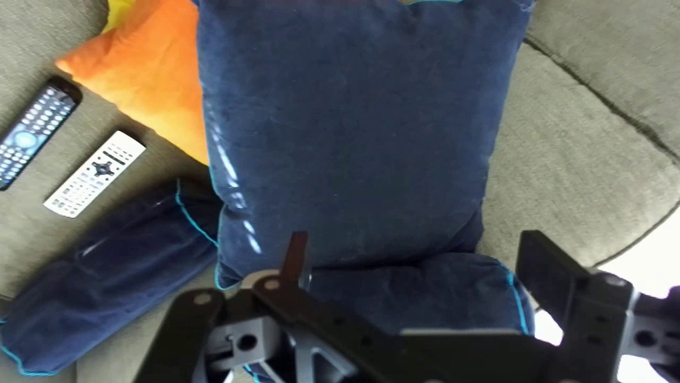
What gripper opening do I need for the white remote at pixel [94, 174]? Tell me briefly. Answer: Just about 0.052 m.
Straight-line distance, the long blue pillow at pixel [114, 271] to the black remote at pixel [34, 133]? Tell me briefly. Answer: ~0.247 m
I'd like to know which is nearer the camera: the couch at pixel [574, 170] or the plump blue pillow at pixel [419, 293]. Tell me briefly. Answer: Looks like the plump blue pillow.
